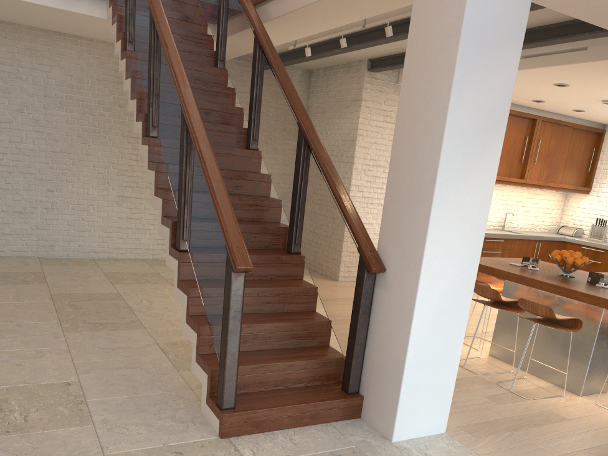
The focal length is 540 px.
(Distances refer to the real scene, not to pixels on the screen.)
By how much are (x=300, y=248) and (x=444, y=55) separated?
177 cm

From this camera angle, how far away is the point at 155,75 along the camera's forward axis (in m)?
4.61

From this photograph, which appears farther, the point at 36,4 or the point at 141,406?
the point at 36,4

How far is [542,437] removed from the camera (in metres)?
3.51

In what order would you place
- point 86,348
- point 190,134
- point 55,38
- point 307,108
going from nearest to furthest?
point 190,134 < point 86,348 < point 55,38 < point 307,108

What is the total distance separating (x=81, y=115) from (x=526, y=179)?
665 cm

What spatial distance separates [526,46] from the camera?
5.51 metres

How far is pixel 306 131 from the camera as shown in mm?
4158

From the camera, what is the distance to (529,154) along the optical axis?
8834 millimetres

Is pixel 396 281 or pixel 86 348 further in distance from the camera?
pixel 86 348

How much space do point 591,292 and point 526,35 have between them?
2707 millimetres

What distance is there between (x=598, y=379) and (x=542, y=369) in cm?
45

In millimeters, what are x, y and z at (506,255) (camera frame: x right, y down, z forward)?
(3243, 446, 8761)

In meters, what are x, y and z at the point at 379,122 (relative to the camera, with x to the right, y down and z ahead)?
(1.05, -1.44, 7.96)

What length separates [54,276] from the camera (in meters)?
6.55

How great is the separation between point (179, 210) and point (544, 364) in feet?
11.1

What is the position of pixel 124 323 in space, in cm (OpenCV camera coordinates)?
(-168, 89, 502)

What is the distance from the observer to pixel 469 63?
302 cm

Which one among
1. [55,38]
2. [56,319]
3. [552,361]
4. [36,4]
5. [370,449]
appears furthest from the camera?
[55,38]

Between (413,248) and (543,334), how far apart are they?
231 cm

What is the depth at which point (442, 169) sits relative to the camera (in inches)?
120

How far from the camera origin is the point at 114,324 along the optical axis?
495cm

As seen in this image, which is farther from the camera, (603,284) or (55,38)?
(55,38)
